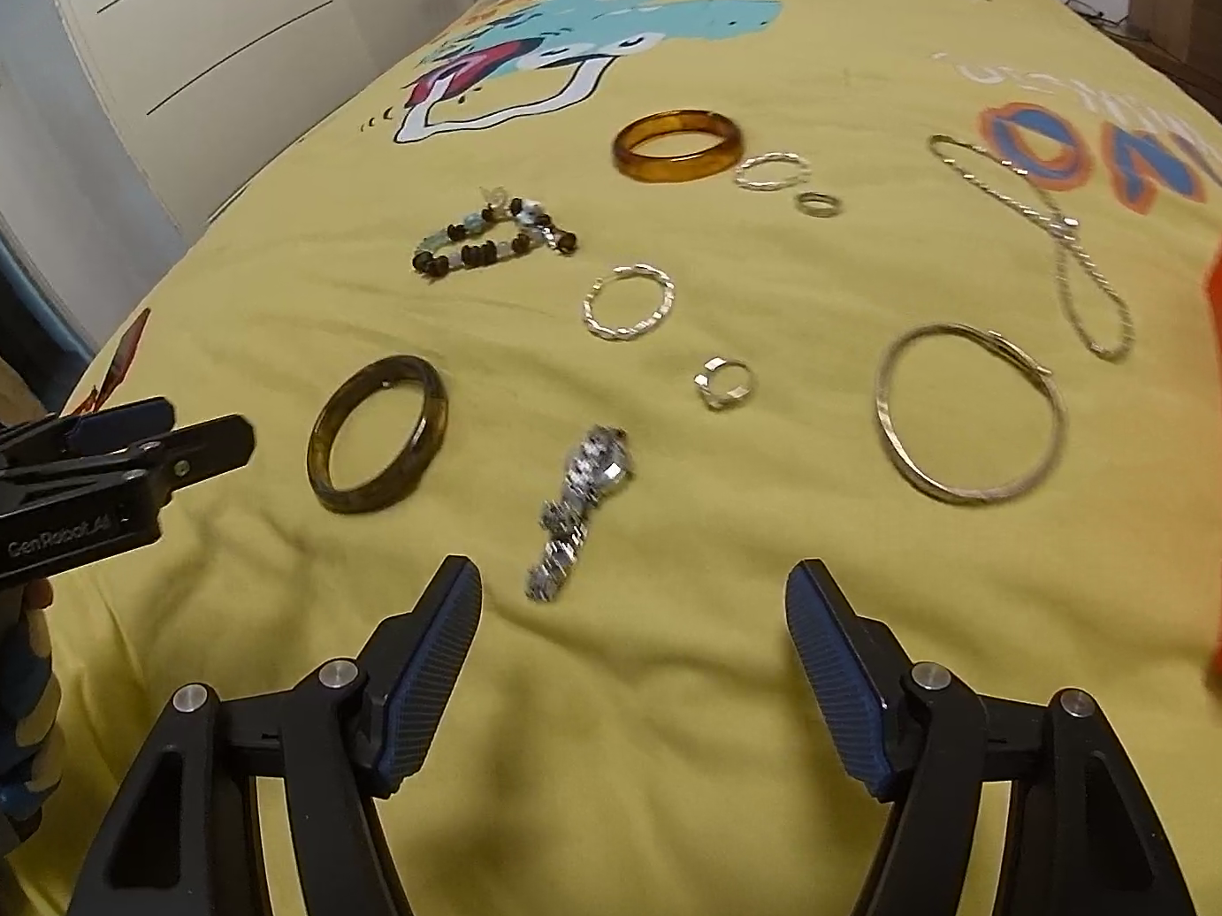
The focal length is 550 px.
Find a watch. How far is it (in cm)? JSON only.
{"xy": [582, 498], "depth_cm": 17.2}
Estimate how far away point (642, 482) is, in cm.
17.0
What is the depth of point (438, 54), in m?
0.70
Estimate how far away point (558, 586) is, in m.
0.15
